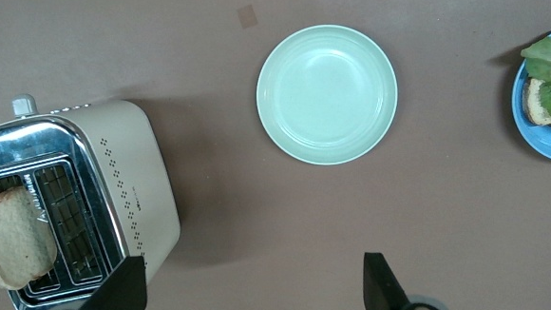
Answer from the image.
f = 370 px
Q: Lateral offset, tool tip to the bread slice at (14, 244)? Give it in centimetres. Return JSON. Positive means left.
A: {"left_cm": 27.5}
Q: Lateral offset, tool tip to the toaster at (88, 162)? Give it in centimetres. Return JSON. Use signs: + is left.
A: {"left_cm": 19.5}
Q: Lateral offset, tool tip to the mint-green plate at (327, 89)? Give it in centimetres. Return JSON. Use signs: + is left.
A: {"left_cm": -7.8}
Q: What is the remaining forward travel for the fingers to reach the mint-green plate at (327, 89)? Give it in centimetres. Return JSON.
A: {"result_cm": 38.1}
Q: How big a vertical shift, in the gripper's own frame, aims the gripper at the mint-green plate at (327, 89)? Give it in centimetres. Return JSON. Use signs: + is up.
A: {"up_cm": 7.7}
